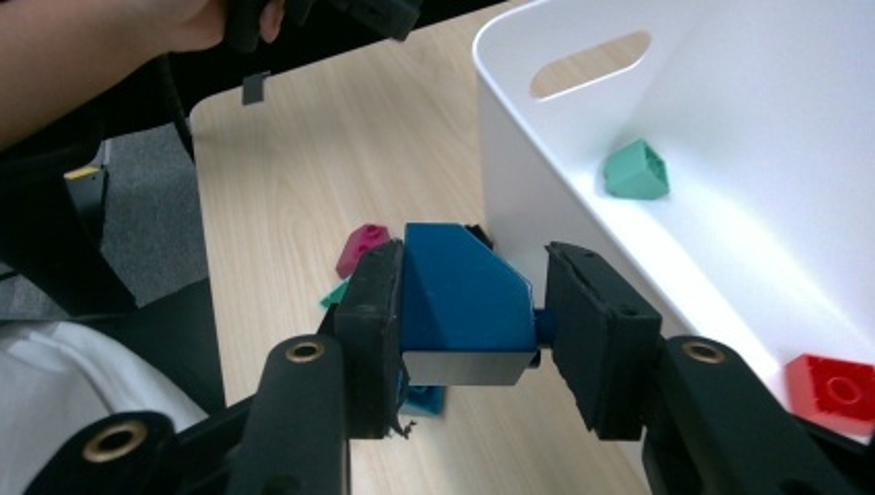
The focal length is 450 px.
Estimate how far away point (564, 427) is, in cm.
24.9
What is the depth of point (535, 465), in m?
0.240
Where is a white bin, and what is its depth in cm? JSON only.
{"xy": [746, 91], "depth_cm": 27.0}
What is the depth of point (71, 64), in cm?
30.2
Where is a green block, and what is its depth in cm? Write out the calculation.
Position in the image: (636, 178)
Opposite edges: (605, 170), (665, 170)
Apparent size = 665 − 605 = 60 px
True size ≈ 4.0 cm
Depth = focal length × true size ÷ apparent size = 450 × 4.0 ÷ 60 = 30.0 cm
